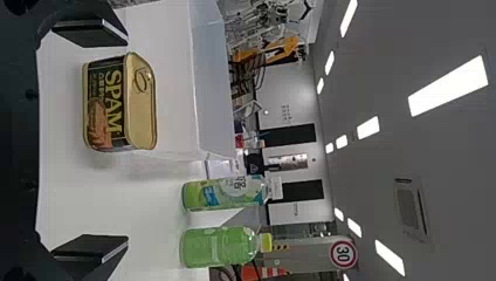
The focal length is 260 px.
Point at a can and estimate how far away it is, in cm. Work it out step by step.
Location: (119, 110)
Endpoints: (117, 57), (121, 150)
Apparent size = √((121 − 117)² + (150 − 57)²) = 93 px
Real size ≈ 9.4 cm
Distance = focal length × real size / apparent size = 260 × 9.4 / 93 = 26.3 cm
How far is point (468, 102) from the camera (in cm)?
238.4
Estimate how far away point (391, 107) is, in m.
3.81
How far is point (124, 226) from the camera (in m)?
0.29
